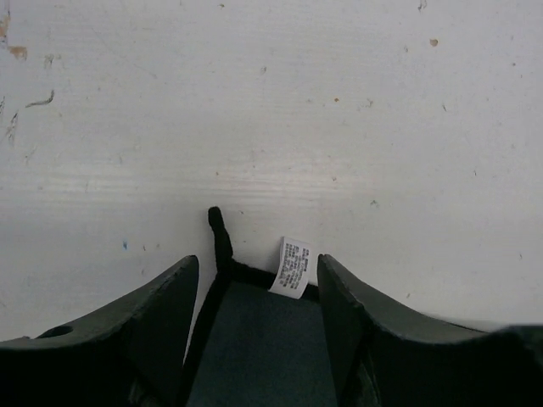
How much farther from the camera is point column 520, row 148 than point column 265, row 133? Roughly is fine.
5 cm
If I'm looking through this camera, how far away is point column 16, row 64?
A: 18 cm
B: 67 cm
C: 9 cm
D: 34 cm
A
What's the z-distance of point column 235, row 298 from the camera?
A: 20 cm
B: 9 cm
A
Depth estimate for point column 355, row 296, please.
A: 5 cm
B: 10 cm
B
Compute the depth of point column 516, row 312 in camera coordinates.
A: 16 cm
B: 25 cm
B
